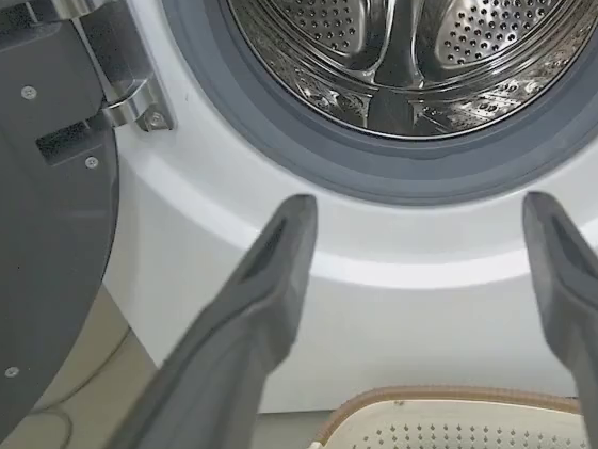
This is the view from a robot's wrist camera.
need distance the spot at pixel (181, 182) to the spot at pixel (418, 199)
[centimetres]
19.2 centimetres
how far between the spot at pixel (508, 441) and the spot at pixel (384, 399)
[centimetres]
12.8 centimetres
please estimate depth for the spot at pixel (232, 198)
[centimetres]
46.1 centimetres
